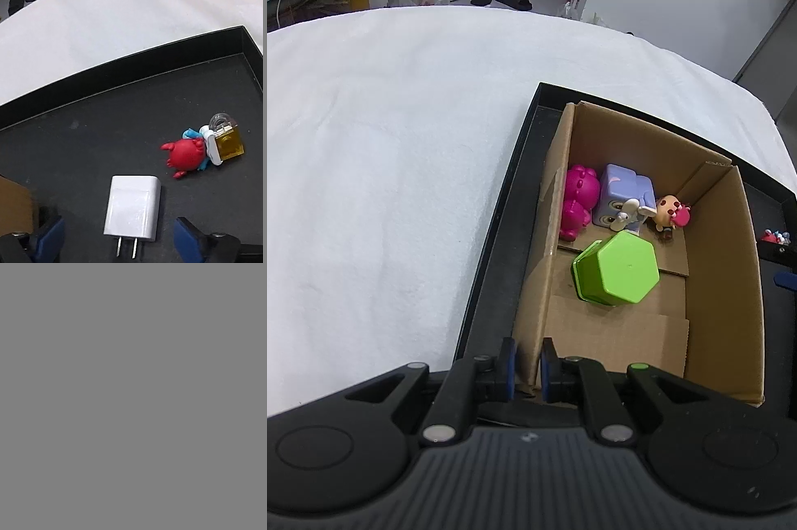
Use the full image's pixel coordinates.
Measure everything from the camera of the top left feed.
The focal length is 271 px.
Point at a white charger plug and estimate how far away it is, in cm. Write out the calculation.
Position in the image: (134, 211)
Edge pixels: (106, 212), (158, 219)
Apparent size = √((158 - 106)² + (219 - 212)²) = 52 px
Real size ≈ 3.8 cm
Distance = focal length · real size / apparent size = 271 · 3.8 / 52 = 19.8 cm
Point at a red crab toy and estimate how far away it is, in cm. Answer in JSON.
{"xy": [187, 153], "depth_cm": 18.6}
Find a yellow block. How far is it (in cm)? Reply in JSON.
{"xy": [229, 144], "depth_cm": 18.2}
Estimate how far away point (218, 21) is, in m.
0.27
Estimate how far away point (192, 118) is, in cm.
22.2
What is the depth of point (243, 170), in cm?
18.9
